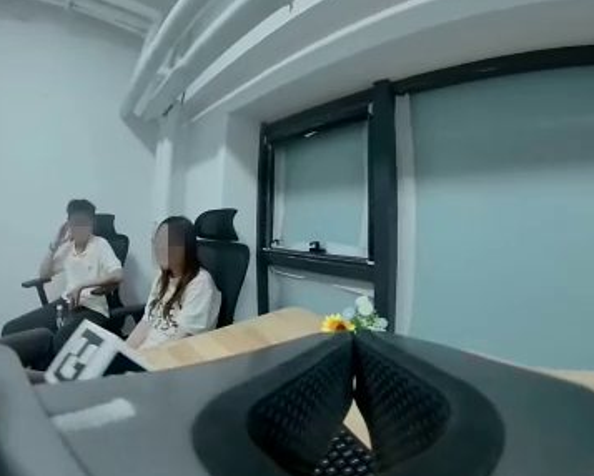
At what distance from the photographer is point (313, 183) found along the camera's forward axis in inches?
58.01

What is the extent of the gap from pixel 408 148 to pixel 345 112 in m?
0.398

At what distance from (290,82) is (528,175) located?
3.722ft

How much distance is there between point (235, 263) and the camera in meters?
1.391

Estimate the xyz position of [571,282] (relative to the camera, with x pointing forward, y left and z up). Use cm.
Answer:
(57.1, -95.1, -20.2)

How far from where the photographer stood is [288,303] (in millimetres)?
1720

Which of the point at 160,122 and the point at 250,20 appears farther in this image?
the point at 160,122

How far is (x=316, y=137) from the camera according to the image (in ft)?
4.659

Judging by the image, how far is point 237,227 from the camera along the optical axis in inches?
65.10

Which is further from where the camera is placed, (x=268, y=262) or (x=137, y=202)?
(x=137, y=202)

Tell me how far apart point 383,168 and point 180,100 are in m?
1.719

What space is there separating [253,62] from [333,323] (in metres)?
1.337

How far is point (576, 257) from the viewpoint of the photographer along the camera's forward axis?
55.3 cm

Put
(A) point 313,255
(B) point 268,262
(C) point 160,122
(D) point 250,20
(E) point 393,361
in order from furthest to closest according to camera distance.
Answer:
1. (C) point 160,122
2. (B) point 268,262
3. (A) point 313,255
4. (D) point 250,20
5. (E) point 393,361

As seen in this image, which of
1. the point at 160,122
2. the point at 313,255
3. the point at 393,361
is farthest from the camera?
the point at 160,122

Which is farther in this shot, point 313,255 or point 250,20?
point 313,255

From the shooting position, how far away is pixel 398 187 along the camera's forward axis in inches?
42.08

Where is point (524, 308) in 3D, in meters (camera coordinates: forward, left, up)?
(0.708, -0.840, -0.307)

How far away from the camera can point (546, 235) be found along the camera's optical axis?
636 millimetres

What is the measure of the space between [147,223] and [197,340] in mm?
1710

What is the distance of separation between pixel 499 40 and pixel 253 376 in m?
1.117

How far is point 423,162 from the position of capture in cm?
97.5

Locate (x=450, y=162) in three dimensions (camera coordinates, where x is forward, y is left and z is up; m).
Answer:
(0.889, -0.635, 0.311)
